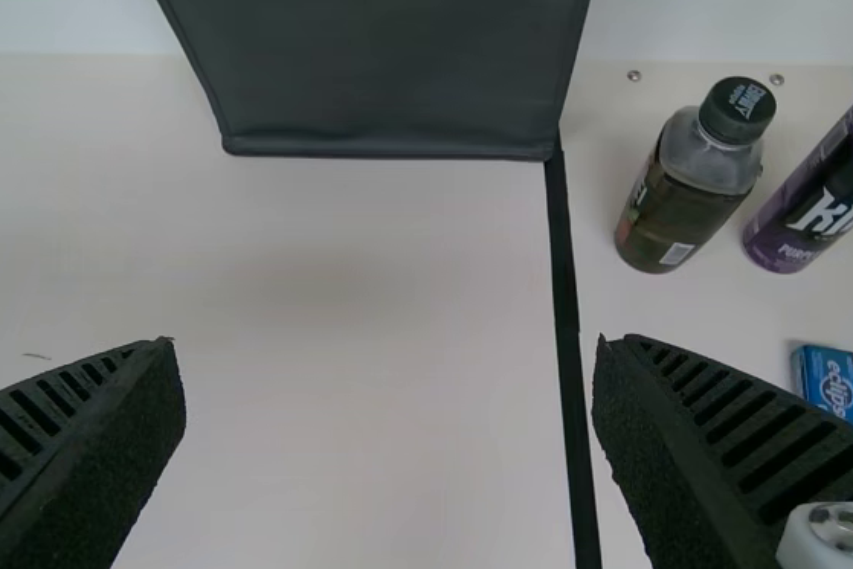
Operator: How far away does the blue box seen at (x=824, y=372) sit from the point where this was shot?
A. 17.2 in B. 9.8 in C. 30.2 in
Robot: A
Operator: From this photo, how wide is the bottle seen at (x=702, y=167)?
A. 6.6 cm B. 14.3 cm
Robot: A
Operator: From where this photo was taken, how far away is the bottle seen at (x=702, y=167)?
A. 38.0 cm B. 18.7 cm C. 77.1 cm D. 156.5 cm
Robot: A
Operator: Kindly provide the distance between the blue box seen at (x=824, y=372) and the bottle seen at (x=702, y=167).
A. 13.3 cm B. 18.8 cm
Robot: B
